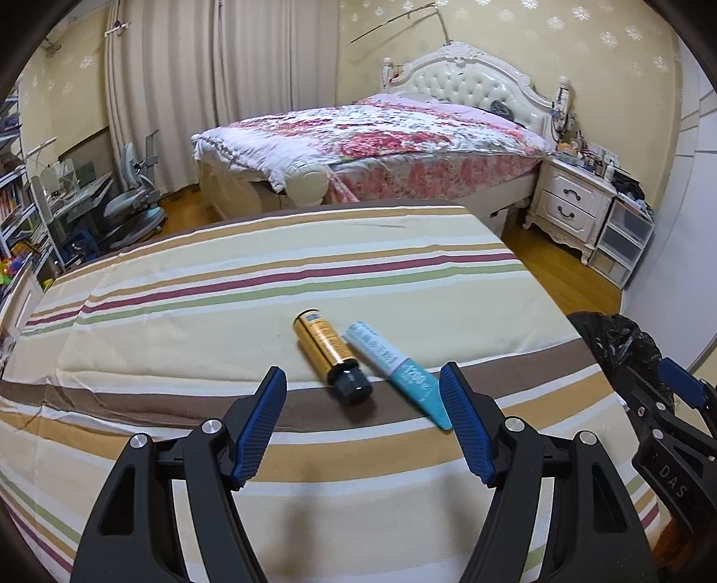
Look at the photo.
Input: Estimate depth: the floral bed at x=381, y=142. Measure in inches.
Output: 26.5 inches.
Input: Estimate depth: the white nightstand at x=572, y=203. Measure in inches.
Output: 49.5 inches.
Input: Estimate depth: the striped mattress at x=224, y=314. Measure in inches.
Output: 8.4 inches.
Input: Estimate depth: the amber bottle at x=329, y=351. Measure in inches.
Output: 6.5 inches.
Input: Estimate depth: the desk chair at x=134, y=210. Measure in inches.
Output: 56.0 inches.
Input: Estimate depth: point x=326, y=241. Measure in inches.
Output: 11.4 inches.
Input: Depth reading at point x=597, y=289 (inches)?
Output: 47.2 inches.
Input: What's the distance to point x=408, y=84 from the camera position (inches)?
Output: 80.0 inches.
